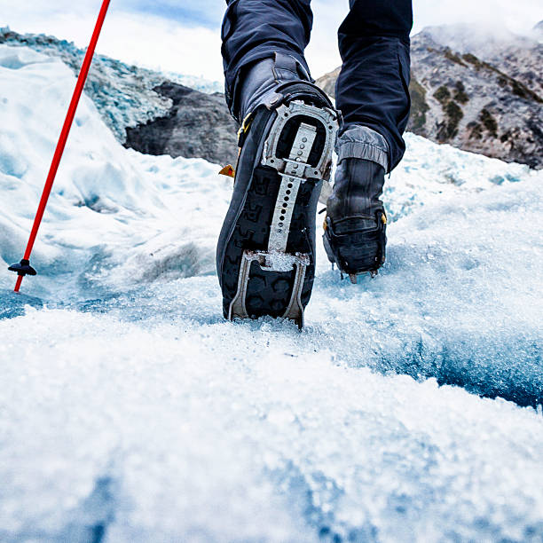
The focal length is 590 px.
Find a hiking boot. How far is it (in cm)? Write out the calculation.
Pixel: (275, 192)
Opposite edges: (262, 314), (288, 56)
Span in the image = √((288 − 262)² + (314 − 56)²) = 259 px
Physical span ≈ 31.6 cm
Distance from the camera = focal length × physical span ÷ span in the image = 590 × 31.6 ÷ 259 = 72.0 cm
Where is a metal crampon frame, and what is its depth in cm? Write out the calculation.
Pixel: (287, 200)
Opposite edges: (247, 318), (309, 106)
Span in the image = √((309 − 247)² + (318 − 106)²) = 221 px
Physical span ≈ 26.3 cm
Distance from the camera = focal length × physical span ÷ span in the image = 590 × 26.3 ÷ 221 = 70.2 cm
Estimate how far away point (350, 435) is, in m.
0.473
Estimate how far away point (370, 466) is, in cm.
44.8
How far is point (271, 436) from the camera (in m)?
0.463
